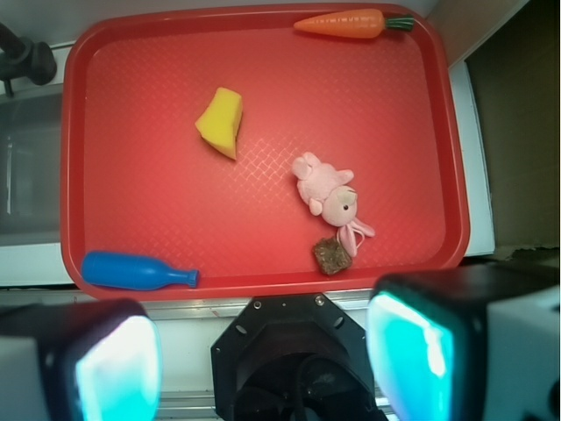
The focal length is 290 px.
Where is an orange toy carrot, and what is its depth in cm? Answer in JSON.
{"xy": [342, 23], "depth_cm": 30.7}
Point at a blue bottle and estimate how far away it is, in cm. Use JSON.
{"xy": [138, 271], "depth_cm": 27.7}
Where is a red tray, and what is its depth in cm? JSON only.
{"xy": [263, 263], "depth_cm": 30.3}
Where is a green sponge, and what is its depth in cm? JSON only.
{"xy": [221, 123], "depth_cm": 29.8}
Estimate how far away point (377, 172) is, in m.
0.314
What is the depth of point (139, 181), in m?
0.310
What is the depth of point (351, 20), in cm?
30.5
